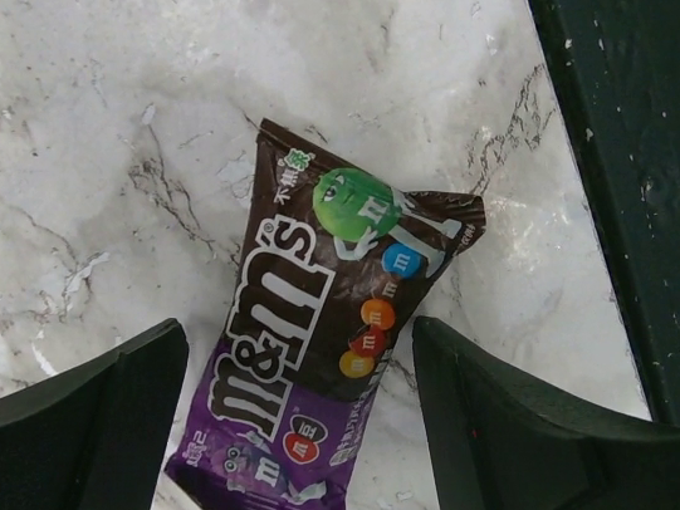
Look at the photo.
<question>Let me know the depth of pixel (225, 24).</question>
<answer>5.1 inches</answer>
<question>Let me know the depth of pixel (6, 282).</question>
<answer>5.9 inches</answer>
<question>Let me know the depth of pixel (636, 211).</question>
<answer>5.7 inches</answer>
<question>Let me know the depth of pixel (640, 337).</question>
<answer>6.1 inches</answer>
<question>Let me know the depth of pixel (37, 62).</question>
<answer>5.2 inches</answer>
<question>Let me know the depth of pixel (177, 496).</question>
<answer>6.7 inches</answer>
